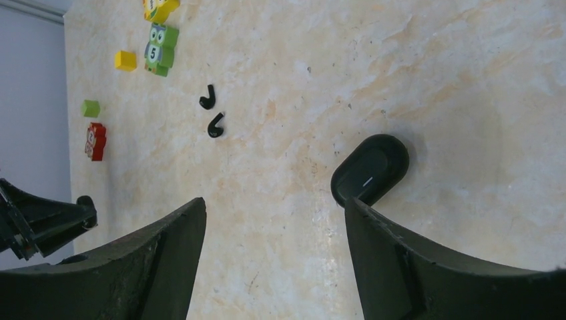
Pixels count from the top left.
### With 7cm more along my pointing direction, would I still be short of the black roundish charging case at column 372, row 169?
No.

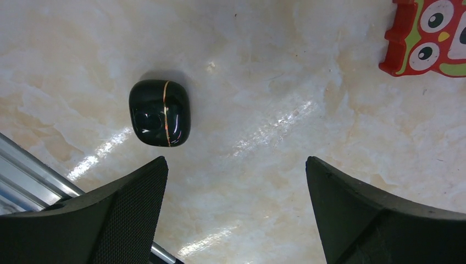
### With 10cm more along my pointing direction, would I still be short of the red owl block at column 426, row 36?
No.

